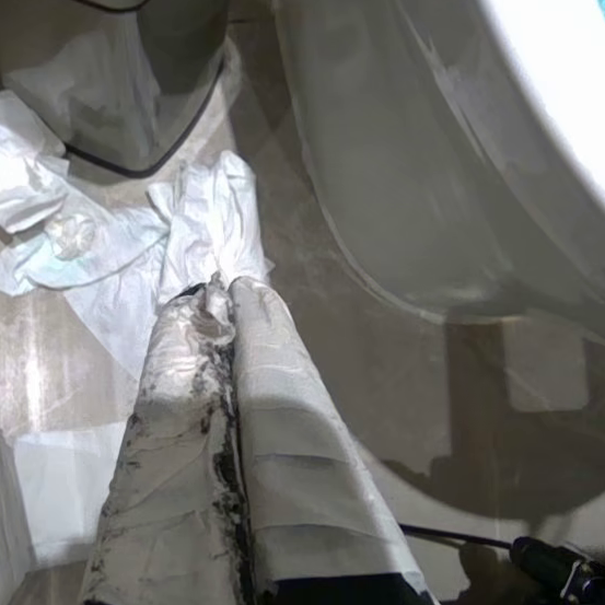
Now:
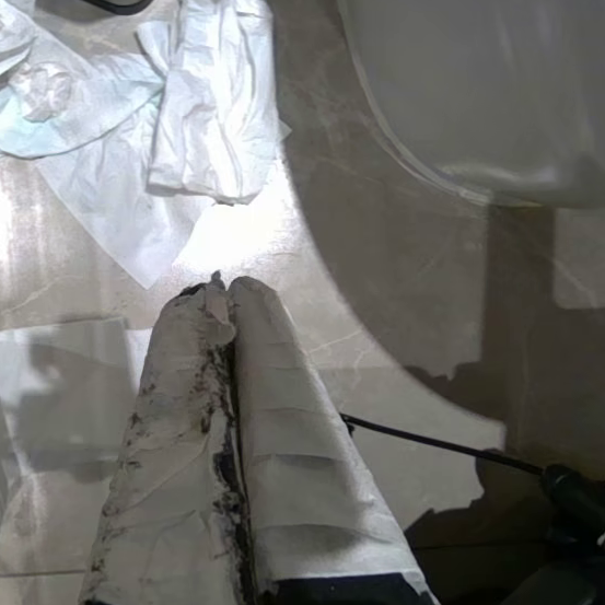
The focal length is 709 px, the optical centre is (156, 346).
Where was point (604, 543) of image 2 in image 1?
[566, 594]
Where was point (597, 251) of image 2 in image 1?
[544, 361]
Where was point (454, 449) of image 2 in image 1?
[438, 538]
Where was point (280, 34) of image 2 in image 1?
[262, 191]
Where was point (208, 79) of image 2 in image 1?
[205, 222]
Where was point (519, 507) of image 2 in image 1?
[502, 600]
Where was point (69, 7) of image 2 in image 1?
[94, 173]
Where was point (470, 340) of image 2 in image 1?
[442, 440]
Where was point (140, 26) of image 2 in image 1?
[150, 187]
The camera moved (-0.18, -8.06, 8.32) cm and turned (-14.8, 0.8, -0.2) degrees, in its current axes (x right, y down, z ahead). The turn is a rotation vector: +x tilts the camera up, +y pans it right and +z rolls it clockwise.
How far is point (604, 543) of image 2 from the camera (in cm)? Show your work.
In image 1: (566, 594)
Lens distortion: small
Corrected for the turn = (566, 594) rotated by (14.8, -0.8, 0.2) degrees = (531, 402)
Disparity in y = 402 - 543 = -141 px
Pixels from centre = 402 - 346 = 56 px
Depth = (focal length * move down - pixels from centre * move ahead) / disparity = (709 * (-8.06) - 56 * 8.32) / (-141) = (-5714.54 - 465.92) / (-141) = -6180.46 / (-141) = 43.8 cm
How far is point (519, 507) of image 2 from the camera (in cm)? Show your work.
In image 1: (502, 600)
Lens distortion: small
Corrected for the turn = (502, 600) rotated by (14.8, -0.8, 0.2) degrees = (471, 407)
Disparity in y = 407 - 507 = -100 px
Pixels from centre = 407 - 346 = 61 px
Depth = (focal length * move down - pixels from centre * move ahead) / disparity = (709 * (-8.06) - 61 * 8.32) / (-100) = (-5714.54 - 507.52) / (-100) = -6222.06 / (-100) = 62.2 cm
